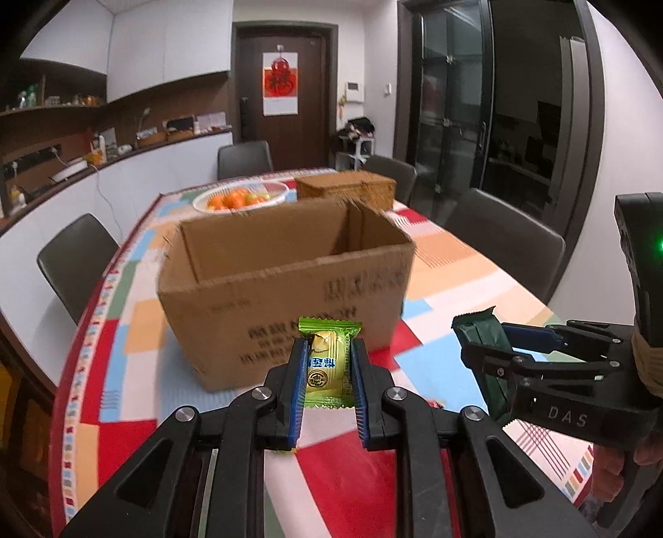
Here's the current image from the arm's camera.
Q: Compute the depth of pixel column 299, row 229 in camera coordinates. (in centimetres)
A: Approx. 32.9 centimetres.
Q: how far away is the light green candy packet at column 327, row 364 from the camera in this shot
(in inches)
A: Approx. 4.5 inches.
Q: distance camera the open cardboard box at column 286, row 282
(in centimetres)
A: Approx. 19.5 centimetres.
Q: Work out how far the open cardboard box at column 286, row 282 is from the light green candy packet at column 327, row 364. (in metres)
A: Approx. 0.095 metres.
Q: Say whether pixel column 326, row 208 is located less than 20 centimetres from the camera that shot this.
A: No.
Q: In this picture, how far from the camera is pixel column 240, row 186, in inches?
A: Approx. 28.5 inches.
